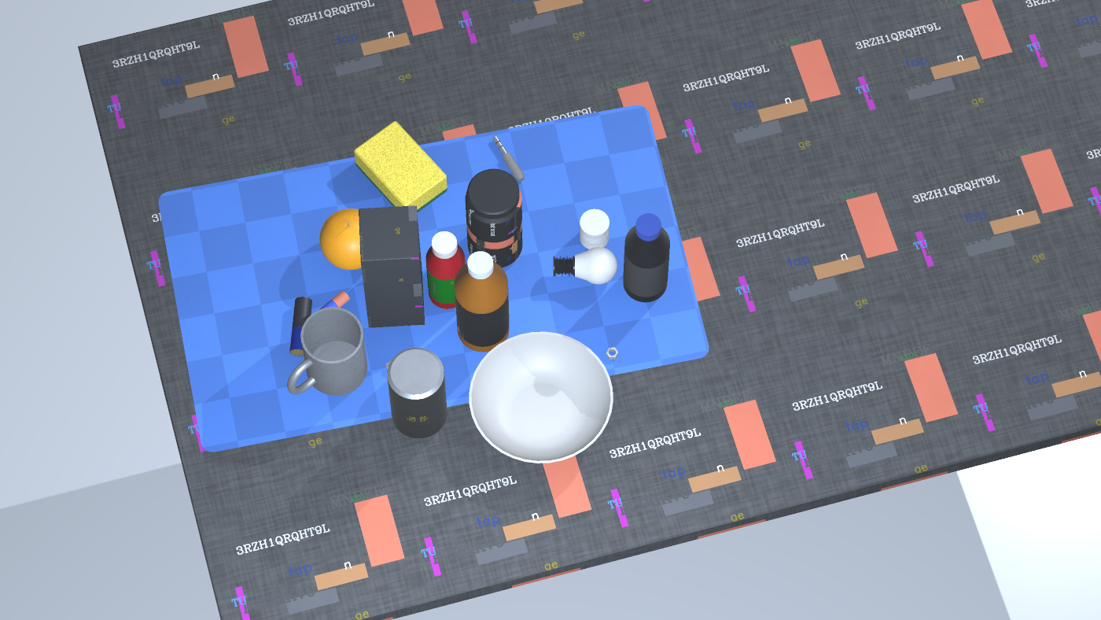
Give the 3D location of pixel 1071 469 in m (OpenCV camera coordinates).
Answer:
(0.766, 0.234, 4.690)

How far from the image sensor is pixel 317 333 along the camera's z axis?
379.8 cm

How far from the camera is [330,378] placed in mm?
3763

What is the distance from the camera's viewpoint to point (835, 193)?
392.6 centimetres

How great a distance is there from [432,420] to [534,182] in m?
0.364

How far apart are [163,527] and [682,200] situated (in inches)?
44.29

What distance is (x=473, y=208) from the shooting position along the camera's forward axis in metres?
3.761

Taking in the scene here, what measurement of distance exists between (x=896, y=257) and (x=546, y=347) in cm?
44.6

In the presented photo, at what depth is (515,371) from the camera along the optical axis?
3808 mm

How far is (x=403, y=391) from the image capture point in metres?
3.675

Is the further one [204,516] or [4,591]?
[4,591]

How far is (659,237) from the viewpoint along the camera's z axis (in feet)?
12.302

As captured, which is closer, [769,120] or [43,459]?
[769,120]

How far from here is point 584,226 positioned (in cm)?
386.0

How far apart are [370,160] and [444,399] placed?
346 millimetres

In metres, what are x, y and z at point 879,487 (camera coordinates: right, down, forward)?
(0.389, 0.210, 3.771)
